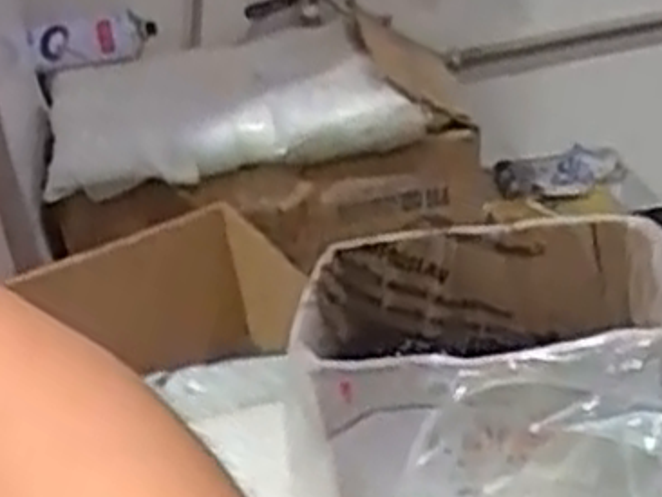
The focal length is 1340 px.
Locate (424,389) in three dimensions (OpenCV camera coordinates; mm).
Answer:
(30, 45, 422)

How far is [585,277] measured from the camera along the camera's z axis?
487mm

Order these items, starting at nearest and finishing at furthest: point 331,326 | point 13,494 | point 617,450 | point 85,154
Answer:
1. point 13,494
2. point 617,450
3. point 331,326
4. point 85,154

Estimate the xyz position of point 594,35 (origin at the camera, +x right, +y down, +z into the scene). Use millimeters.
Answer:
(399, -323, 2017)

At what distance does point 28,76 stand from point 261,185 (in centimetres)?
32.6

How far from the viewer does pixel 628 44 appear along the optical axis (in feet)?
6.612

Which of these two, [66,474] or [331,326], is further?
[331,326]

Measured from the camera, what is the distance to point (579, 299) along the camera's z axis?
49.2 cm

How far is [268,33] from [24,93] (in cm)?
34.4

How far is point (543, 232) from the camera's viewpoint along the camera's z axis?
1.575ft

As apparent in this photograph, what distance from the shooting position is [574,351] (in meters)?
0.412

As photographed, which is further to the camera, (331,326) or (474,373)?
(331,326)

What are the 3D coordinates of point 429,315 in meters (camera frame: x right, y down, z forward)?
(0.037, 0.025, 0.505)

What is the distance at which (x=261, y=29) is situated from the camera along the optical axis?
70.90 inches

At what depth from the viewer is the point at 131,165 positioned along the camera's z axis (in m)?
1.593

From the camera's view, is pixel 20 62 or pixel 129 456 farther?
pixel 20 62

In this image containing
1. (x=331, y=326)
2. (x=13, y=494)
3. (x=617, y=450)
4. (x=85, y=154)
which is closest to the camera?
(x=13, y=494)

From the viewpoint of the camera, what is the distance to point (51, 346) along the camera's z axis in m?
0.313

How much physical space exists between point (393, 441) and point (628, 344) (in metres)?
0.082

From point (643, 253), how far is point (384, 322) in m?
0.101

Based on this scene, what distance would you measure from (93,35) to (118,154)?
175mm

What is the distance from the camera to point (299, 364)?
42.9 centimetres

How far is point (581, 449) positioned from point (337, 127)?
121.8 centimetres
